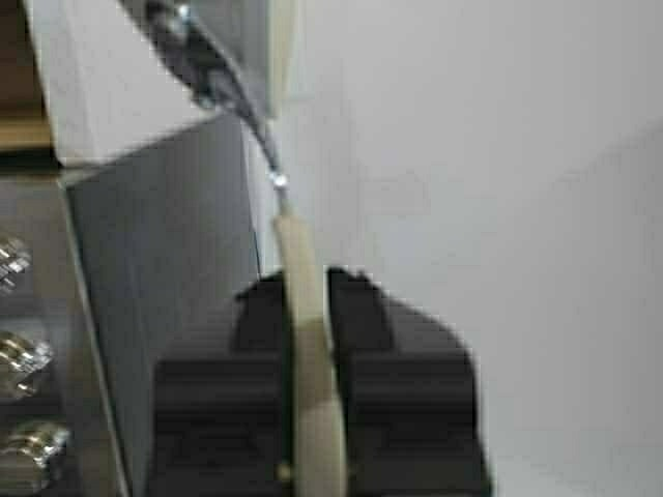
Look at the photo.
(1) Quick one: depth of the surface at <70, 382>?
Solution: 512 mm
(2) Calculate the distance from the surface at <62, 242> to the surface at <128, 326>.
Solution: 115 mm
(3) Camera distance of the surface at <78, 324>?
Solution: 500 mm
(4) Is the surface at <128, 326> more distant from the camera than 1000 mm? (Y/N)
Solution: N
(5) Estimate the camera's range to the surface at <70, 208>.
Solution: 515 mm
